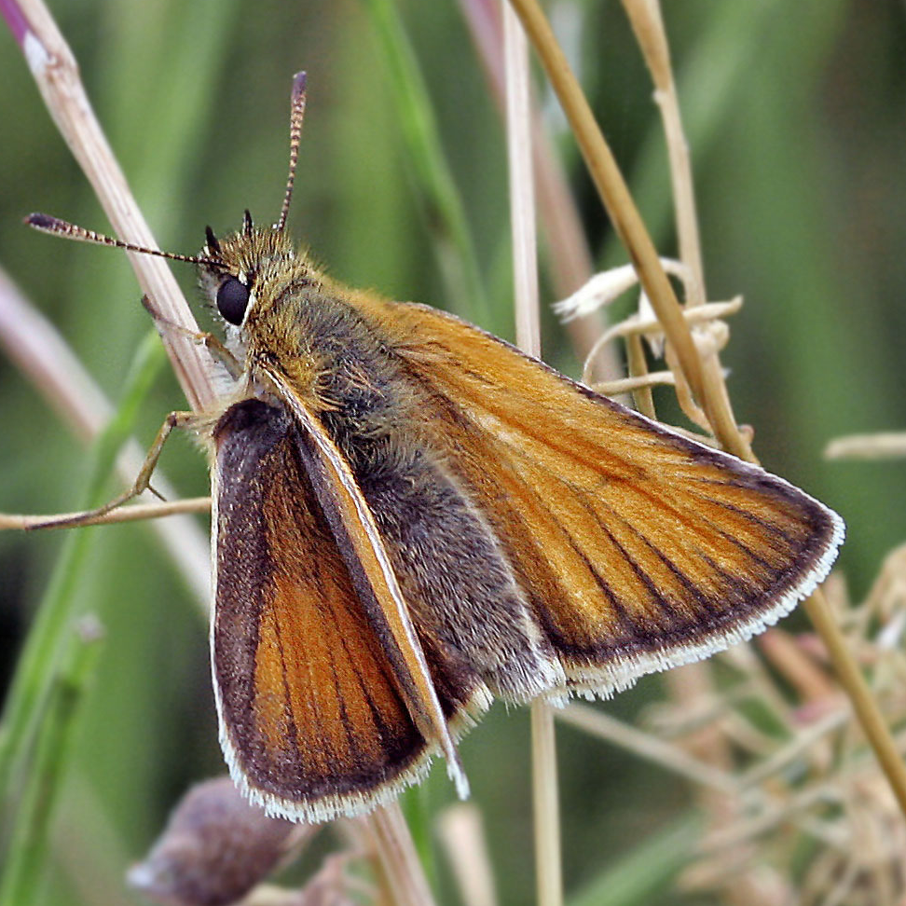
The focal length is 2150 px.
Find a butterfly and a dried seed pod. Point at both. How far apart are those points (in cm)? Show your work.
Butterfly: pixel (444, 528), depth ≈ 5.5 cm
Dried seed pod: pixel (212, 850), depth ≈ 5.0 cm
Difference across the image ≈ 0.9 cm
Depth difference = 5.5 − 5.0 = 0.5 cm
Total distance = √(difference across the image² + depth difference²) = √(0.9² + 0.5²) = 1.0 cm
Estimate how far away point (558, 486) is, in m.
0.05
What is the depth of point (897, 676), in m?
0.06
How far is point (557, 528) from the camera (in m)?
0.05
